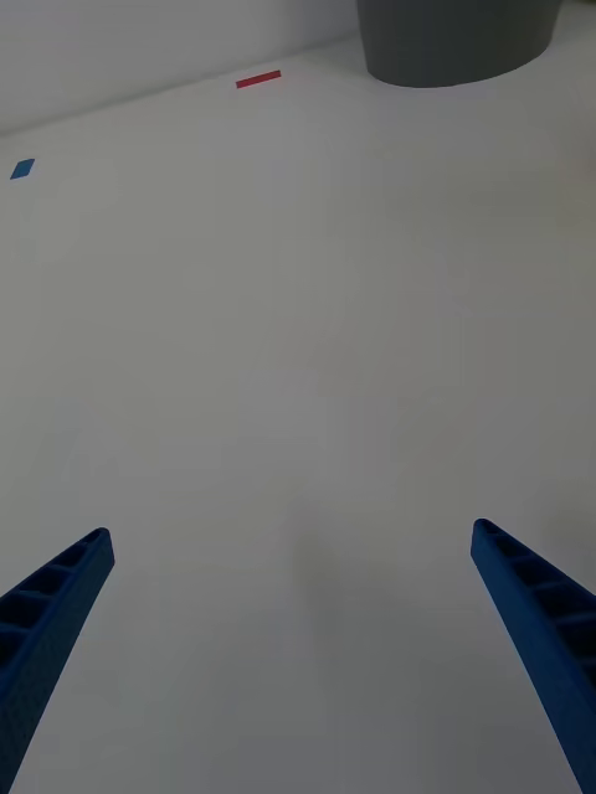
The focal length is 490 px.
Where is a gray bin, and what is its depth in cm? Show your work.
Location: (458, 37)
Edges: (363, 44), (548, 44)
Span in the image = 548 − 363 = 185 px
Physical span ≈ 14.8 cm
Distance from the camera = focal length × physical span / span in the image = 490 × 14.8 / 185 = 39.2 cm
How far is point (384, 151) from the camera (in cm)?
34.6
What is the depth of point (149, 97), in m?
0.505
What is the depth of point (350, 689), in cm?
15.2
